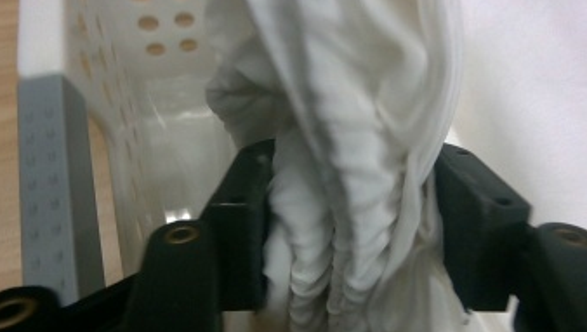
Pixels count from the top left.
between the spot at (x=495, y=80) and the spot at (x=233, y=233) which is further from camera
The spot at (x=495, y=80).
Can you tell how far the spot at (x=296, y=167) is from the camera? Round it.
9 cm.
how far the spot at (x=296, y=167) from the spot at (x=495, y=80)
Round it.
18 cm.
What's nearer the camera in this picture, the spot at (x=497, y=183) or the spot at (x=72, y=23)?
The spot at (x=497, y=183).
